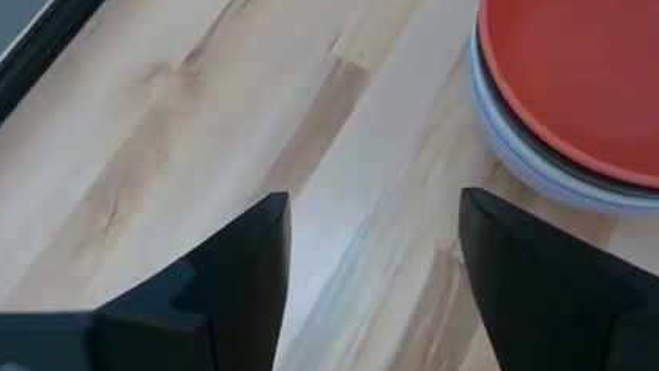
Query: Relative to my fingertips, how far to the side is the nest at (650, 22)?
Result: Right by 16.0 centimeters
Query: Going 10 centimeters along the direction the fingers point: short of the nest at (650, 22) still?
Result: Yes
